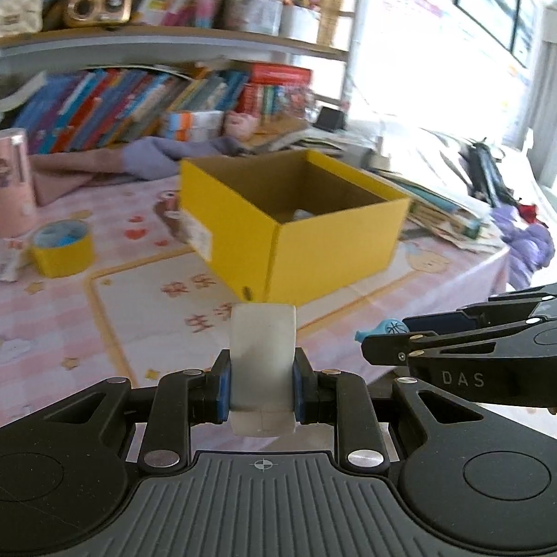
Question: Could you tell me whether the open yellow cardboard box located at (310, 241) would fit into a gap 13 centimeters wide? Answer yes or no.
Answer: No

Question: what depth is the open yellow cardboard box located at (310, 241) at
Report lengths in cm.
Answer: Roughly 35.5 centimeters

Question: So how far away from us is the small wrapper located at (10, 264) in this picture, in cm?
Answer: Roughly 36.1 centimeters

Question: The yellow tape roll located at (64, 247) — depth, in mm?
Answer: Roughly 380 millimeters

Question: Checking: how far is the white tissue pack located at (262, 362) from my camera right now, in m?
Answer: Roughly 0.124 meters

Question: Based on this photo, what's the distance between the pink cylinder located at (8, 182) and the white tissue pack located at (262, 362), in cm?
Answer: Roughly 50.8 centimeters

